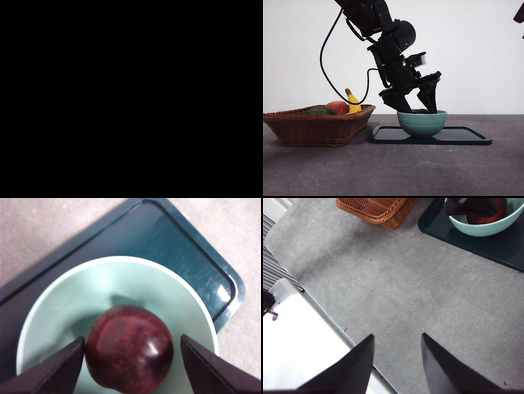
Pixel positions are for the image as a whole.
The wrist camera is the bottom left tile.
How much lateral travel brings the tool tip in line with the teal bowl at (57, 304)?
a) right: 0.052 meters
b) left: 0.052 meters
b

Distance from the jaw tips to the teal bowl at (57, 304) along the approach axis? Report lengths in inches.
0.4 inches

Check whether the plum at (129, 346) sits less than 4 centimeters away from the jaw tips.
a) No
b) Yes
b

